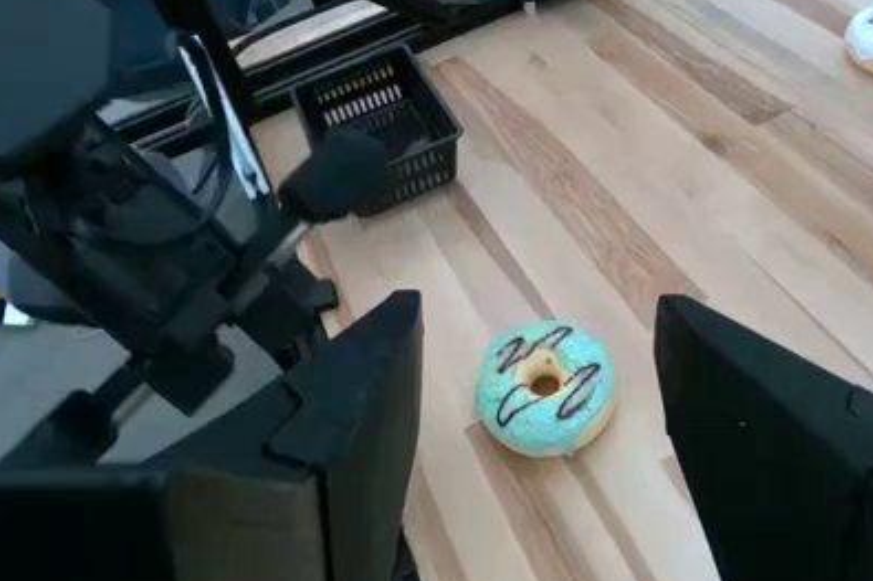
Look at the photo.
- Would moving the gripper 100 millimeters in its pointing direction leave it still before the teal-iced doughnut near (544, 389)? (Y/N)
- Y
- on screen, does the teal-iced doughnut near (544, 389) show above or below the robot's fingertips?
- below
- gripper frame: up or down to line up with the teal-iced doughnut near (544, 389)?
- down
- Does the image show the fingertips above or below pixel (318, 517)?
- above
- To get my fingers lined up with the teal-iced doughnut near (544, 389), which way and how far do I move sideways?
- right: 1.2 inches
